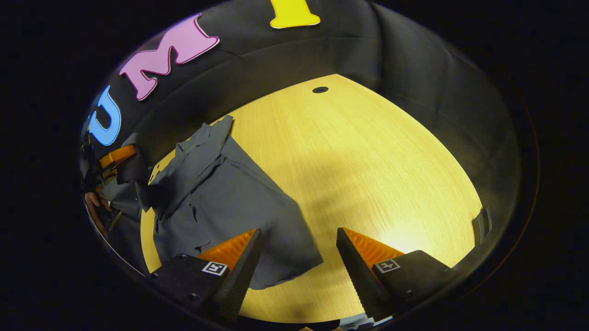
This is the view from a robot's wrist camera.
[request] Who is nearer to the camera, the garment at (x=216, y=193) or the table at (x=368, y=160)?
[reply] the table
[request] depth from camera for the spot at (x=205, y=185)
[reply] about 32.1 centimetres
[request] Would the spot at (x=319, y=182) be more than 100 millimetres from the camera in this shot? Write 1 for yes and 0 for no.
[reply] 1
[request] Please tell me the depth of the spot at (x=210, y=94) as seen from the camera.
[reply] about 41.3 centimetres
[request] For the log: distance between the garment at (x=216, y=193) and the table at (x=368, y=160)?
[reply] about 31.8 centimetres
